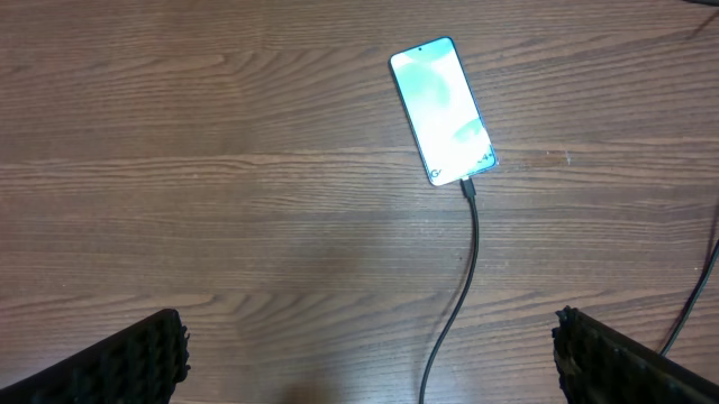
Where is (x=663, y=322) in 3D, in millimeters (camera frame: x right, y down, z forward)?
(321, 127, 383)

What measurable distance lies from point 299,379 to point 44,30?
53.0cm

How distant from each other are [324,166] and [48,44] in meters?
0.383

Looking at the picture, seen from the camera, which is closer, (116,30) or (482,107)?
(482,107)

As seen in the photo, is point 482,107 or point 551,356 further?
point 482,107

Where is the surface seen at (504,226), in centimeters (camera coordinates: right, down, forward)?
(15.8, 2.6, 40.0)

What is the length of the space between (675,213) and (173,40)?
605 mm

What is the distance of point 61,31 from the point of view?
17.78 inches

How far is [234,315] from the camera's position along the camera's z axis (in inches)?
16.39

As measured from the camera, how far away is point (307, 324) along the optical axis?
409 mm

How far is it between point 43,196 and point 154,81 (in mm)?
197

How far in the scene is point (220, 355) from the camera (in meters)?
0.415

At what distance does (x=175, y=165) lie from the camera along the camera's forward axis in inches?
16.96

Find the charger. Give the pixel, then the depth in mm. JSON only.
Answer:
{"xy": [475, 242], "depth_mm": 396}

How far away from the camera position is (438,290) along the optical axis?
1.315 feet

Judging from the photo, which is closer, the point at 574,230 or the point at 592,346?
the point at 592,346

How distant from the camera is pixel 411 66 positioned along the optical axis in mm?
408

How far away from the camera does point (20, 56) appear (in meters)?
0.454
